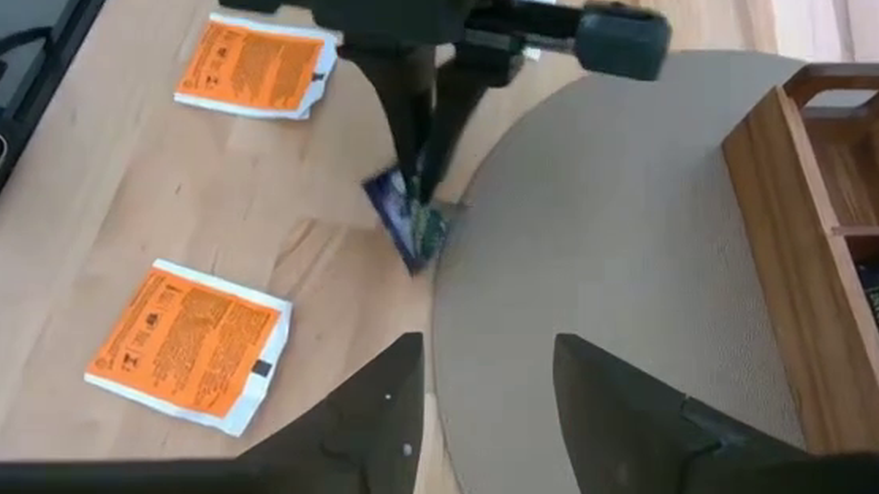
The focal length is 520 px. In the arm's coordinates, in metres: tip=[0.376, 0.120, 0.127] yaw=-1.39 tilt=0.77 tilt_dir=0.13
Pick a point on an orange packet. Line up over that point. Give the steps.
Orange packet: at (186, 358)
Going straight down, the gripper lands at: (457, 425)
Offset right in the picture ≈ -0.124 m
Offset up in the picture ≈ 0.028 m
Picture right, in the arm's axes = (cos(yaw), sin(yaw)) = (cos(-1.39), sin(-1.39)) = (0.180, -0.984)
Picture up, in the arm's axes = (-sin(yaw), cos(yaw)) = (0.984, 0.180)
Move = offset right · picture right + offset up · picture up = -0.124 · (0.180, -0.984) + 0.028 · (0.984, 0.180) = (0.005, 0.127) m
Target = tip + move = (0.376, 0.120) + (0.005, 0.127) = (0.381, 0.247) m
Distance to move = √(0.005² + 0.127²) = 0.127 m
Already lined up (within 0.02 m)? 0.127 ≥ 0.02, so no
